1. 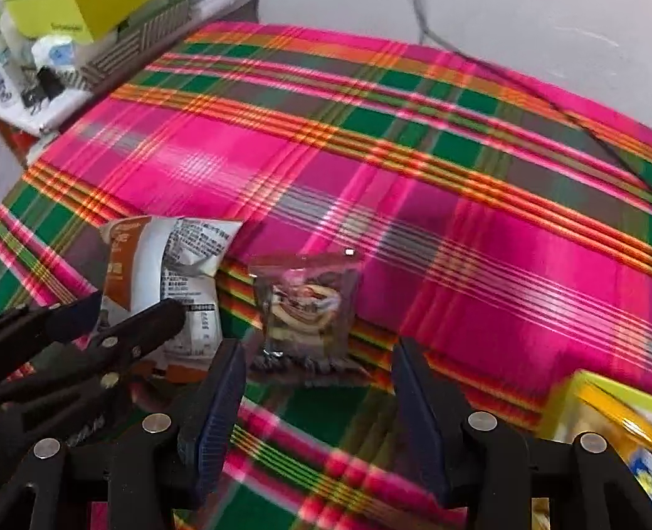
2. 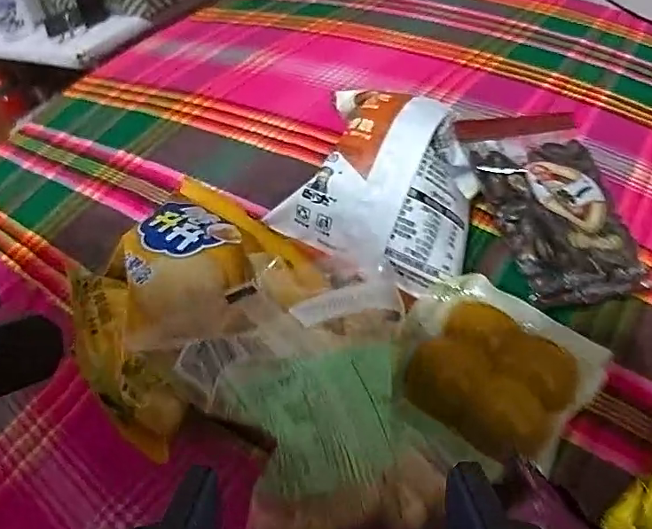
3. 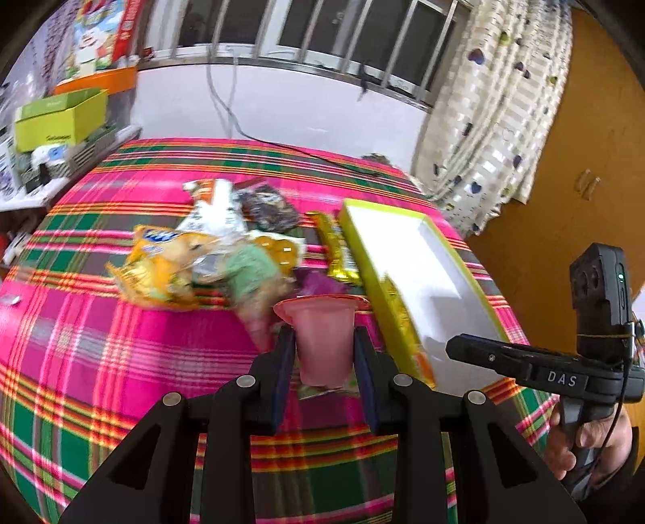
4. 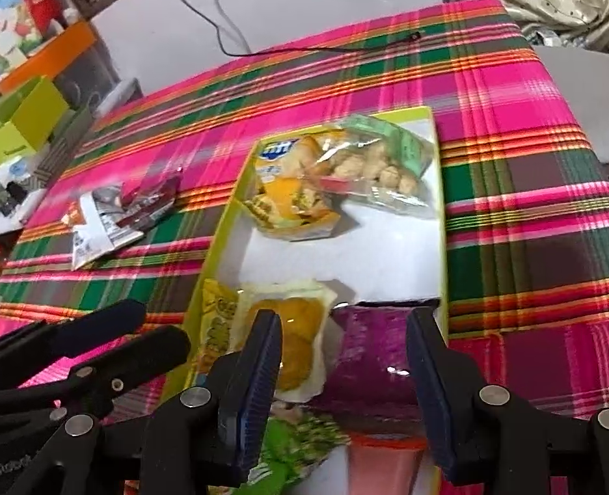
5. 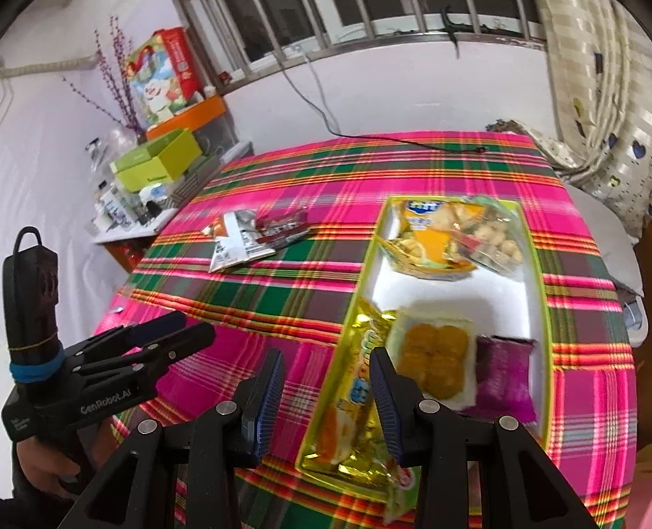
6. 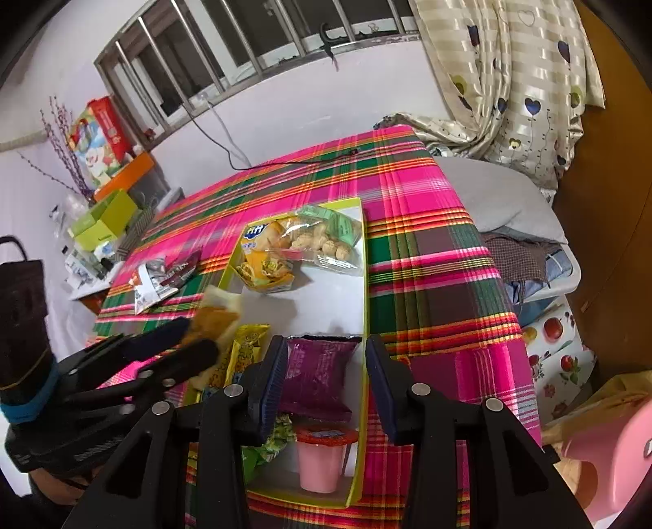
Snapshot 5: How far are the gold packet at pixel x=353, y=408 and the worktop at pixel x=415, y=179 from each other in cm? They're about 32.9 cm apart.
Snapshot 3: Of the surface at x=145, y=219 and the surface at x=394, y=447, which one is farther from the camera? That's the surface at x=145, y=219.
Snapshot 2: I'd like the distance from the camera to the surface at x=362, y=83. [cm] Looks like 33.8 cm.
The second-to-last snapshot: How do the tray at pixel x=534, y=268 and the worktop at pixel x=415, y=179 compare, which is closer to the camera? The closer one is the tray.
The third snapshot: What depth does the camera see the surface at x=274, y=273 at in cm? It's 18.1 cm away.
